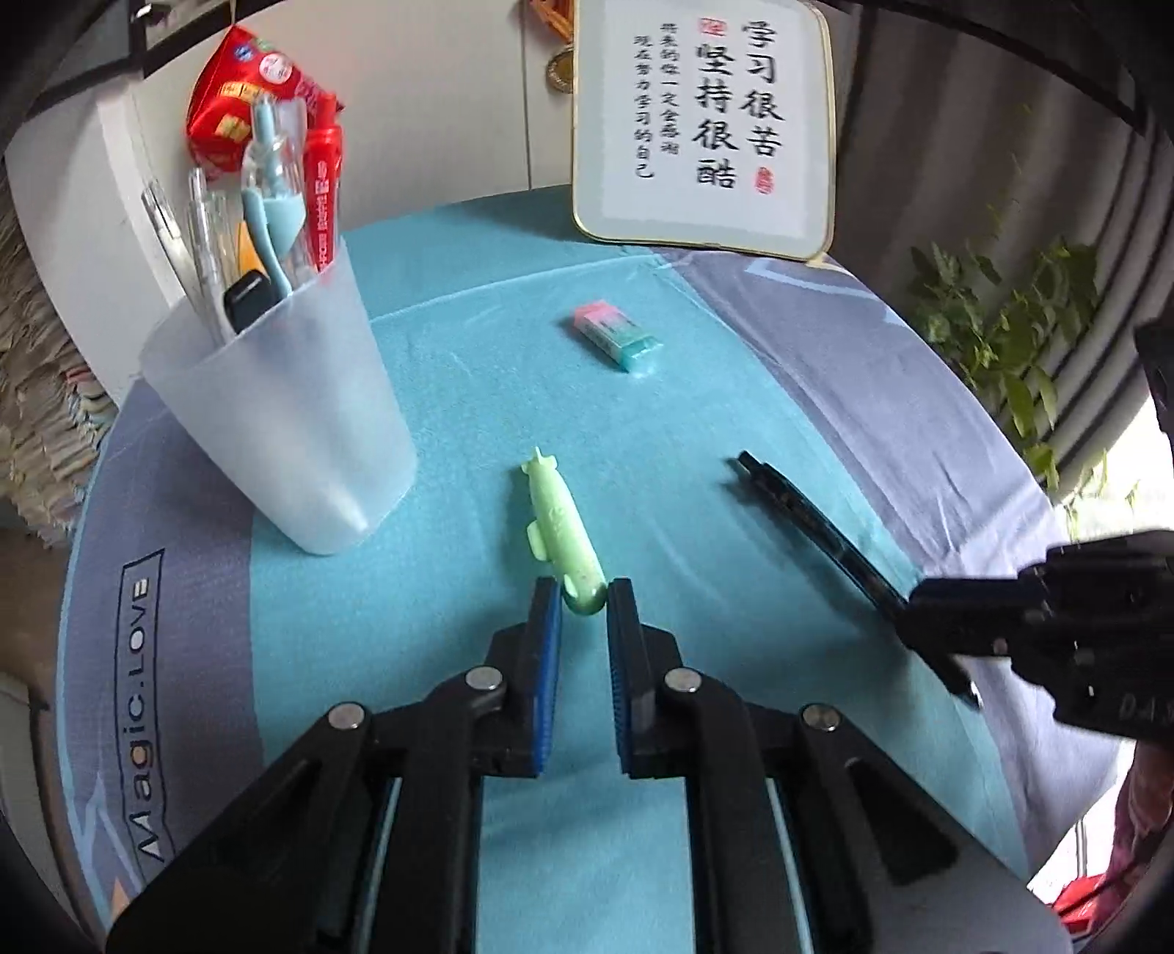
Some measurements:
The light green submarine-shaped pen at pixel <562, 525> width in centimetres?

1.9

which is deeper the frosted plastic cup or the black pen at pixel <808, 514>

black pen

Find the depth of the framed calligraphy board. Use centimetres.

23.1

